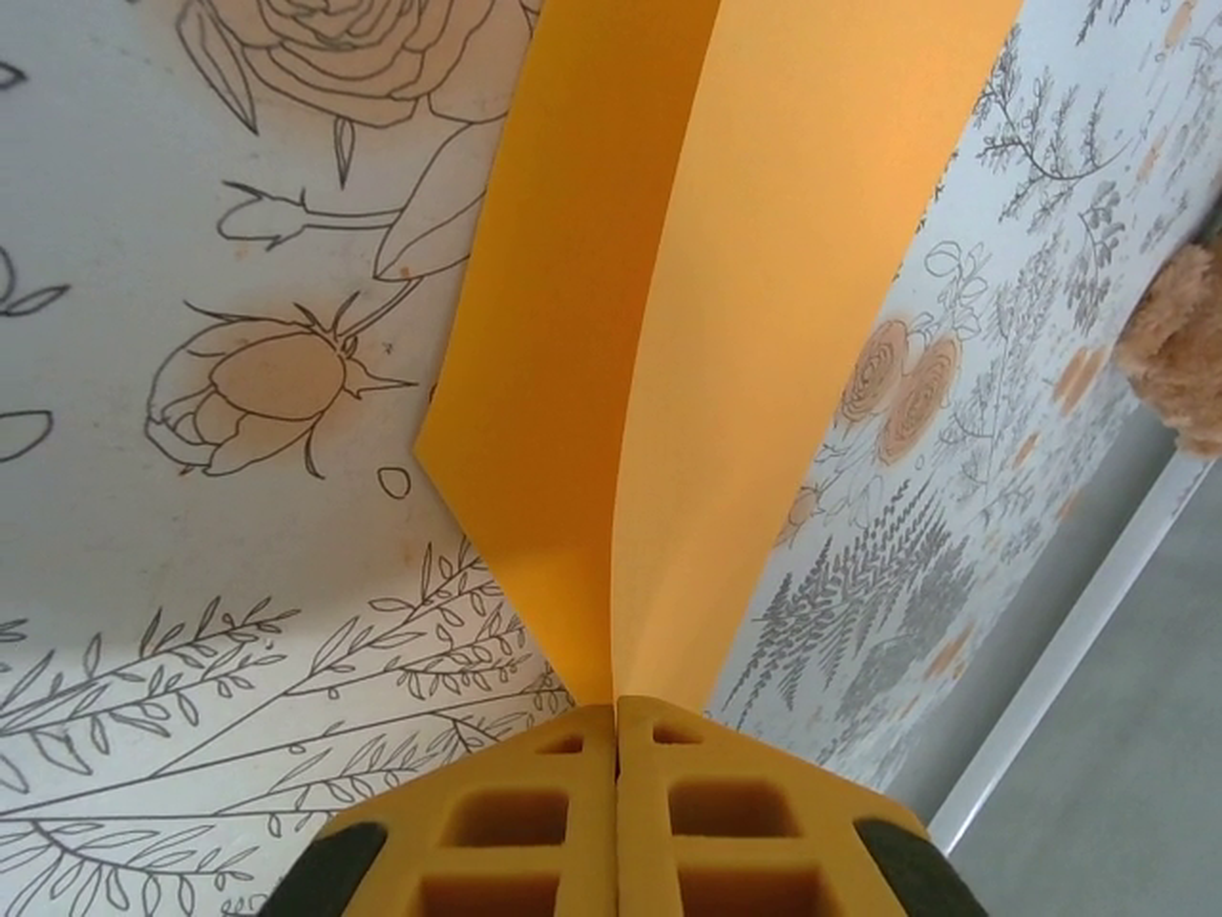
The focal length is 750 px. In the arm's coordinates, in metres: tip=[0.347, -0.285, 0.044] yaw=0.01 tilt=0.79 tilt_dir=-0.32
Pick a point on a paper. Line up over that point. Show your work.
Paper: pixel (764, 287)
Where the gripper would land: (552, 678)
Offset right in the picture ≈ 0.049 m
Offset up in the picture ≈ 0.038 m
Picture right, in the arm's axes = (cos(yaw), sin(yaw)) = (cos(0.01), sin(0.01)) = (1.000, 0.010)
Picture up, in the arm's axes = (-sin(yaw), cos(yaw)) = (-0.010, 1.000)
Move = offset right × picture right + offset up × picture up = 0.049 × (1.000, 0.010) + 0.038 × (-0.010, 1.000) = (0.049, 0.038) m
New position = tip + move = (0.347, -0.285) + (0.049, 0.038) = (0.396, -0.247) m
Distance to move = √(0.049² + 0.038²) = 0.062 m
Lined up to begin with (within 0.02 m)? 0.062 ≥ 0.02, so no
